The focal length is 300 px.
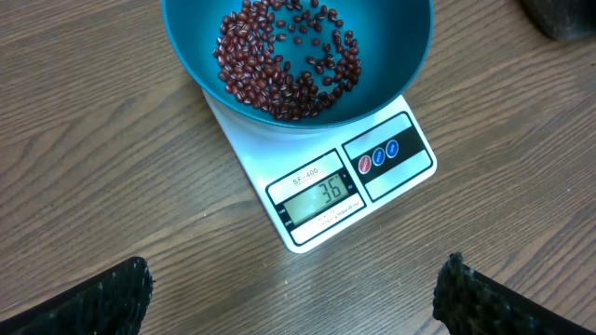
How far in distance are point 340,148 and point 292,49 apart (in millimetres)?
88

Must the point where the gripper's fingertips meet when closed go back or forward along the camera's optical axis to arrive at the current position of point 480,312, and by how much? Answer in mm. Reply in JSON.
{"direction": "back", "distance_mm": 18}

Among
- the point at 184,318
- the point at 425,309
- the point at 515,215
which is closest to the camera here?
the point at 184,318

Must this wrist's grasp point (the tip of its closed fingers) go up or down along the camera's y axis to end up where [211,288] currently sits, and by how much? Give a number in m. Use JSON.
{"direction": "down", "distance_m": 0.063}

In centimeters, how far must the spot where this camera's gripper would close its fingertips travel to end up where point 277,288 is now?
16.7

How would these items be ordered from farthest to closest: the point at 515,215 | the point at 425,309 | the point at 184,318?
1. the point at 515,215
2. the point at 425,309
3. the point at 184,318

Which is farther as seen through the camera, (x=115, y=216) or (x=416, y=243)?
(x=416, y=243)

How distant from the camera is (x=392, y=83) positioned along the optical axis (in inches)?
7.82

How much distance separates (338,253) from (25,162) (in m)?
0.269

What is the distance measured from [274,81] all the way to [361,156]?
0.094 m

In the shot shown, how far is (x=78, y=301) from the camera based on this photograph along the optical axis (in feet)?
0.218

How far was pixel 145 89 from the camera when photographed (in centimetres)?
26.6

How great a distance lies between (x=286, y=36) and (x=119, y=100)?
0.508ft

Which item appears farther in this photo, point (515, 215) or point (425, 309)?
point (515, 215)

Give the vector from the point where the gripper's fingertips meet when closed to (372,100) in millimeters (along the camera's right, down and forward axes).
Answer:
(51, -79, 109)

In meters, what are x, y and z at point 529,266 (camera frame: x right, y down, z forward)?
(0.210, 0.090, 0.273)

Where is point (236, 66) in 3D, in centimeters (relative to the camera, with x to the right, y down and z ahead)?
(-4.8, -7.8, 23.1)

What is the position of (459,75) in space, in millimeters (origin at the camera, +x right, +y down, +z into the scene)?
(161, -93, 302)

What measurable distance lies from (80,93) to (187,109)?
0.092 meters

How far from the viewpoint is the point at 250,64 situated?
0.231m

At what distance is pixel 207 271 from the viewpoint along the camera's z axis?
0.802ft

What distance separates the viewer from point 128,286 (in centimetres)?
8.4

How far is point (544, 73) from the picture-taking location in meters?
0.313

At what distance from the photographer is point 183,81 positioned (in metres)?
0.271

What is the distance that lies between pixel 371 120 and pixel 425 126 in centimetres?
6.6

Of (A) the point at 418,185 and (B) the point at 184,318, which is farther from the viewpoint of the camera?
(A) the point at 418,185

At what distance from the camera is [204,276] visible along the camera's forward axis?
24.3 centimetres
